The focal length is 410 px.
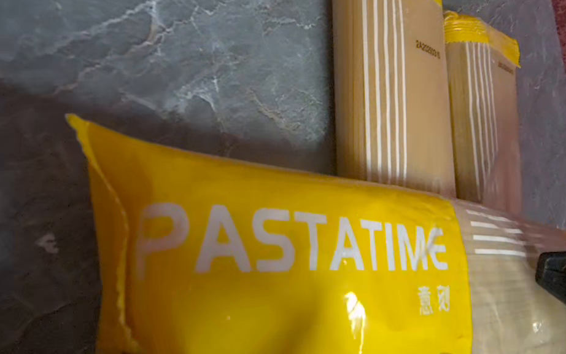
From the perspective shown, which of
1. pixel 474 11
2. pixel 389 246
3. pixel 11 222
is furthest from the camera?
pixel 474 11

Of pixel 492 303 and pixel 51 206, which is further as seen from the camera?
pixel 492 303

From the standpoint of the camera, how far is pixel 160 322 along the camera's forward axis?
0.090 metres

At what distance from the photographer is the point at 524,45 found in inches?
15.52

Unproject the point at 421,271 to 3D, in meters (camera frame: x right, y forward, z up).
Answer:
(0.049, 0.148, -0.030)

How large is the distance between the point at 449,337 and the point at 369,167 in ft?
0.224

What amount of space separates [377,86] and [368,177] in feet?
0.129

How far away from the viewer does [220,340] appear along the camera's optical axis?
3.75 inches

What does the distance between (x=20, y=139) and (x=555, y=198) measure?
463mm

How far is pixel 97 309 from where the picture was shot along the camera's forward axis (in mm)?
123

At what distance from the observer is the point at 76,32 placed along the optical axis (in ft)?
0.399

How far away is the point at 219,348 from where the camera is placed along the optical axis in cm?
9.5

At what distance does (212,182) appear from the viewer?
105 mm

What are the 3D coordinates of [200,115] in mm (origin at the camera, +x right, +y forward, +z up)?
(-30, 149, 21)

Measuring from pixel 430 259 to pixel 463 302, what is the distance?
2.4cm

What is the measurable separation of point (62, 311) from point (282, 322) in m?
0.061

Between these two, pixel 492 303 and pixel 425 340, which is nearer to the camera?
pixel 425 340

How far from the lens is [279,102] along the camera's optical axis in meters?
0.175

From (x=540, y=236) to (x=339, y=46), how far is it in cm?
15.0

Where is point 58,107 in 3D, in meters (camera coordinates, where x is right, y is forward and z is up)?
(-0.064, 0.118, 0.019)

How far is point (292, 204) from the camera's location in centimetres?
11.7

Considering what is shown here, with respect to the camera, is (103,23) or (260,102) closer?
(103,23)

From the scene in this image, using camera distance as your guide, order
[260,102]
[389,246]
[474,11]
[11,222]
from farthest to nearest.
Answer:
[474,11]
[260,102]
[389,246]
[11,222]
